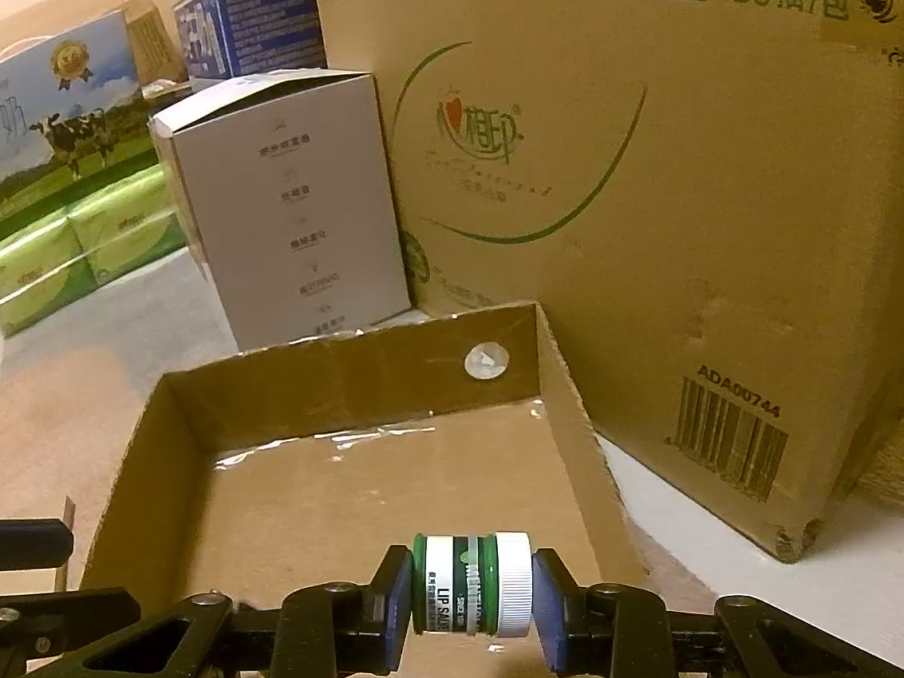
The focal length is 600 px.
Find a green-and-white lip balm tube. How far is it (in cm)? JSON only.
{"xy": [471, 585], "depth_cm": 12.0}
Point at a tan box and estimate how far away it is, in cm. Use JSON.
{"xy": [271, 474], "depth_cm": 32.1}
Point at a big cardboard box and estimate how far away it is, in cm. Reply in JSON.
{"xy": [701, 114], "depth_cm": 17.2}
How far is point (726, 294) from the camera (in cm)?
20.5
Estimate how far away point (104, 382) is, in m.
0.419
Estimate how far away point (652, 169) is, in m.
0.204
